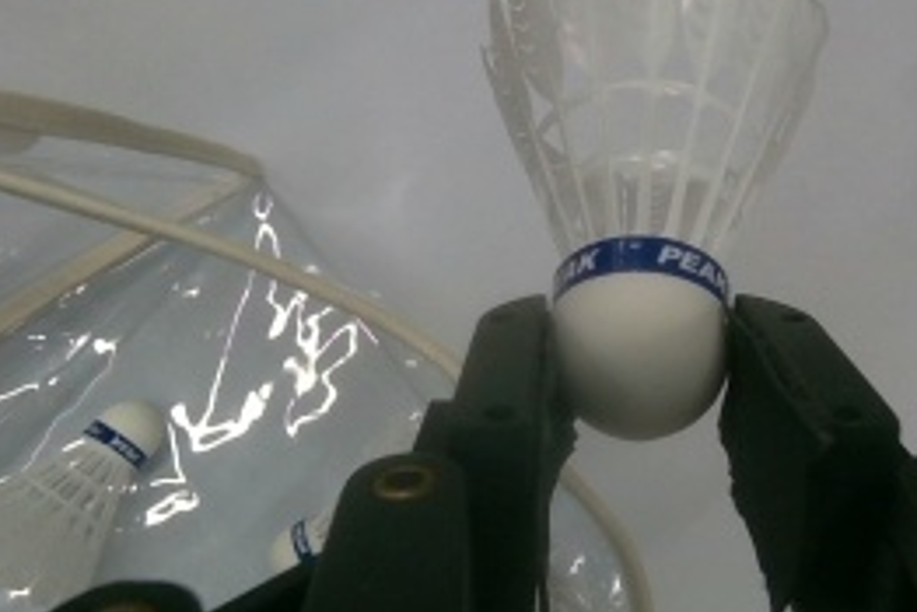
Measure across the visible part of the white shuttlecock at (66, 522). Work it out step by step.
Physical size ≈ 4.5 cm
Edge pixels: (33, 466), (93, 568)
Apparent size = sqrt((93 - 33)^2 + (568 - 466)^2) = 118 px
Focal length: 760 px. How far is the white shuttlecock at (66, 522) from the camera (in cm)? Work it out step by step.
Depth = focal length * physical size / apparent size = 760 * 4.5 / 118 = 29.0 cm
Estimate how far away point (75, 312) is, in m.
0.328
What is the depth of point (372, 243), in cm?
36.7
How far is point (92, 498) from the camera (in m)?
0.289
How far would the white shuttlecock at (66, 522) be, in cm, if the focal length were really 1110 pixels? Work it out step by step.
Depth = focal length * physical size / apparent size = 1110 * 4.5 / 118 = 42.3 cm
